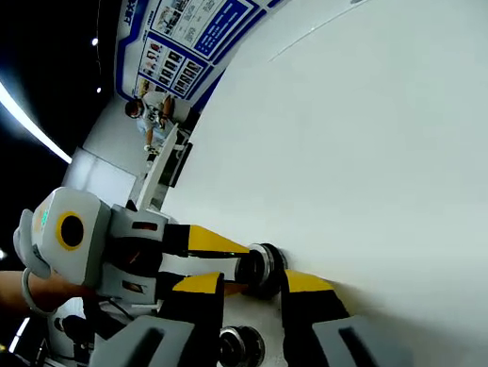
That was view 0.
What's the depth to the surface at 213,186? 32.1 cm
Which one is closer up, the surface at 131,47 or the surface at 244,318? the surface at 244,318
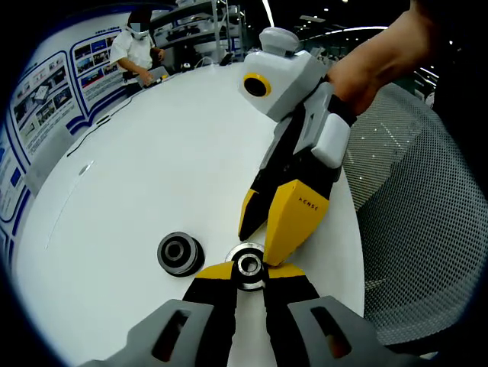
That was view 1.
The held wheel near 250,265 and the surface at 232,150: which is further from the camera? the surface at 232,150
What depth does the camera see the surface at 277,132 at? 16.9 cm
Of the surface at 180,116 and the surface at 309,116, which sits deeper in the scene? the surface at 180,116
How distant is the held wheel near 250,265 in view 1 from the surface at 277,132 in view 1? 13.7 cm
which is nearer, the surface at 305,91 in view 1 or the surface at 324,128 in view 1 the surface at 324,128 in view 1
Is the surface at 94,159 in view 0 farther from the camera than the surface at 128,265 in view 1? yes
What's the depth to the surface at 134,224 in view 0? 15.0 cm
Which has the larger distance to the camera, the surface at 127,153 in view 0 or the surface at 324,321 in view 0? the surface at 127,153 in view 0
